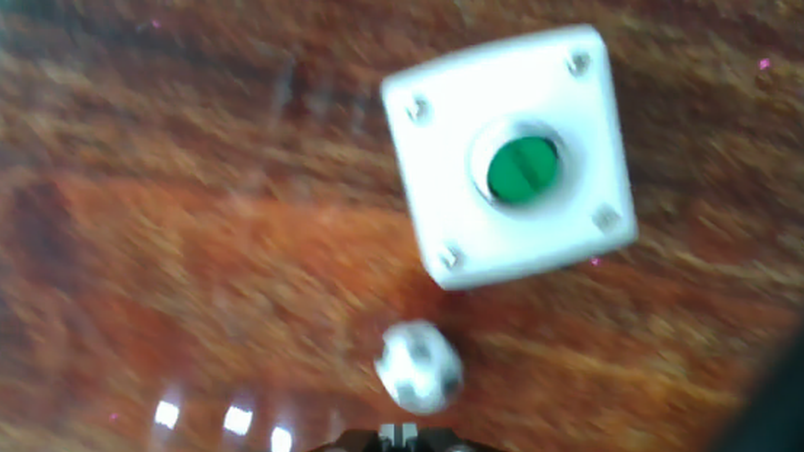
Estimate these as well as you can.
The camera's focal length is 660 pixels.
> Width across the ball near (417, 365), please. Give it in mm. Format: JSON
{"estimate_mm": 43}
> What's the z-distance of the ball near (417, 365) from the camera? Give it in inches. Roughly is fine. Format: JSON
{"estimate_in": 11}
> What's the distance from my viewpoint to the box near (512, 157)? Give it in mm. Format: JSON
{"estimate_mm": 202}
